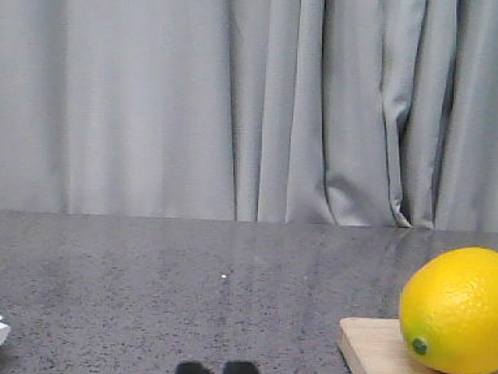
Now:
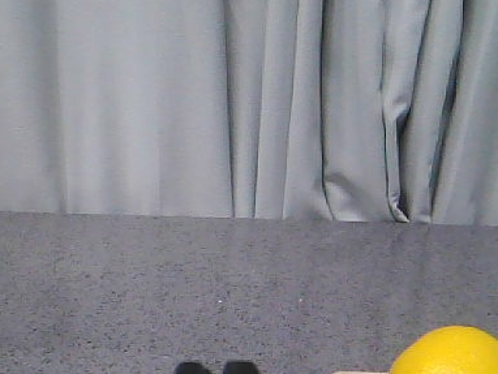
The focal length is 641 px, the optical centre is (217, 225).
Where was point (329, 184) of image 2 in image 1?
[331, 189]
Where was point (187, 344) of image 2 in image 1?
[190, 305]
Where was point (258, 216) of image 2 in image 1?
[261, 220]
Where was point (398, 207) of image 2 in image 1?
[400, 212]
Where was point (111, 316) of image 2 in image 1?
[113, 284]
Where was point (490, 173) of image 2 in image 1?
[491, 181]
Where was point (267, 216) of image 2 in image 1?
[270, 220]
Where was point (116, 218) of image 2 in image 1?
[118, 218]
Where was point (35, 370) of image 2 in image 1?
[34, 320]
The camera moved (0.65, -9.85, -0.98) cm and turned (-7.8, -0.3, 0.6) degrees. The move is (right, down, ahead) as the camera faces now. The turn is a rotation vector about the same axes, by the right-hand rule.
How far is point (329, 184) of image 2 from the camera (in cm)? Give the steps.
Match in image 1: (331, 189)
Lens distortion: small
Without the rotation = (331, 189) rotated by (7.8, 0.3, -0.6) degrees = (336, 99)
Shift in y = 99 - 184 = -85 px
Pixels from centre = 99 - 225 = -126 px
Depth = (focal length · move down - pixels from centre · move ahead) / shift = (641 · (-9.85) - (-126) · (-0.98)) / (-85) = (-6313.85 - 123.48) / (-85) = -6437.33 / (-85) = 75.7 cm
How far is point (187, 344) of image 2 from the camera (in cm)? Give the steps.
Match in image 1: (190, 305)
Lens distortion: small
Without the rotation = (190, 305) rotated by (7.8, 0.3, -0.6) degrees = (194, 218)
Shift in y = 218 - 344 = -126 px
Pixels from centre = 218 - 225 = -7 px
Depth = (focal length · move down - pixels from centre · move ahead) / shift = (641 · (-9.85) - (-7) · (-0.98)) / (-126) = (-6313.85 - 6.86) / (-126) = -6320.71 / (-126) = 50.2 cm
